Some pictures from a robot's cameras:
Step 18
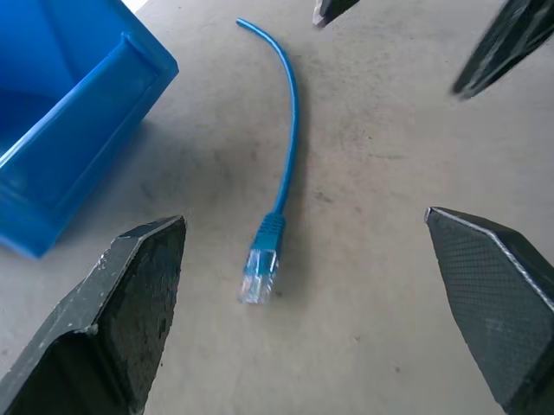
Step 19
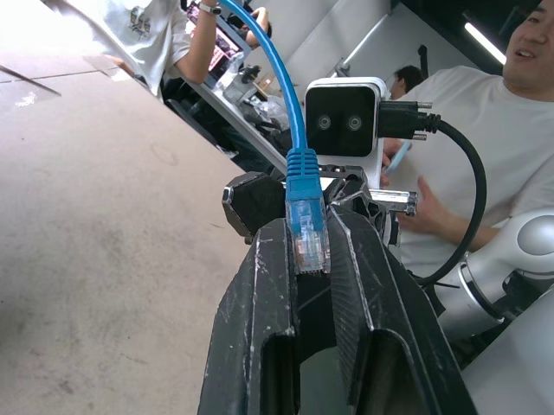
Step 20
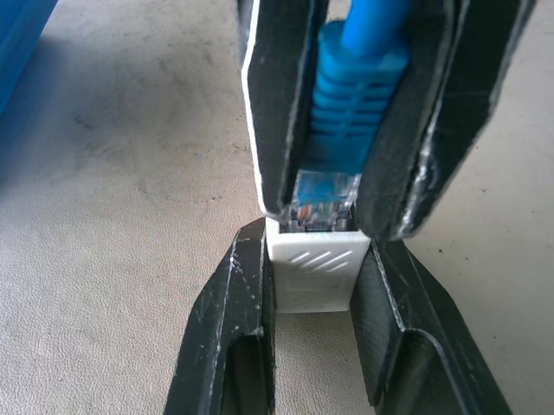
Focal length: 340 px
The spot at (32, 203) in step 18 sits 4.4 in from the camera.
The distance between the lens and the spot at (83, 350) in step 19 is 8.5 in.
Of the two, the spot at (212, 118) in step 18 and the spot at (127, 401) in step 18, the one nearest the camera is the spot at (127, 401) in step 18.
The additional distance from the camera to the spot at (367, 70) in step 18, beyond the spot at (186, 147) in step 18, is 2.0 in.
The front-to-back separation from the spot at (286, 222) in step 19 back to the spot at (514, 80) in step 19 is 28.4 in.
